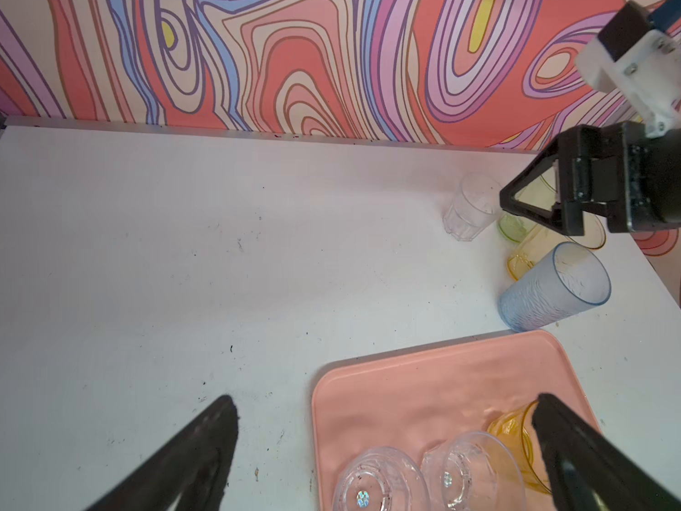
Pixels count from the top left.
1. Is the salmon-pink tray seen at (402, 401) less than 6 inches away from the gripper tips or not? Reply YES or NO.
NO
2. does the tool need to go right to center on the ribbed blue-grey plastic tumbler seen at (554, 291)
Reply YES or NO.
YES
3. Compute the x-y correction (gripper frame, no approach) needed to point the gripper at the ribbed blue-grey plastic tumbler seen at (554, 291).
right 21.2 centimeters, down 13.9 centimeters
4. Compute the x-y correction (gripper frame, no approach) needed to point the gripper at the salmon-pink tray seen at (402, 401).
right 2.2 centimeters, down 25.1 centimeters
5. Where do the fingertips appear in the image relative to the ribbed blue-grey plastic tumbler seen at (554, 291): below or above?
below
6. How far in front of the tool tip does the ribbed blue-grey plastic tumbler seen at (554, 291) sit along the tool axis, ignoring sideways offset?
25.2 centimeters
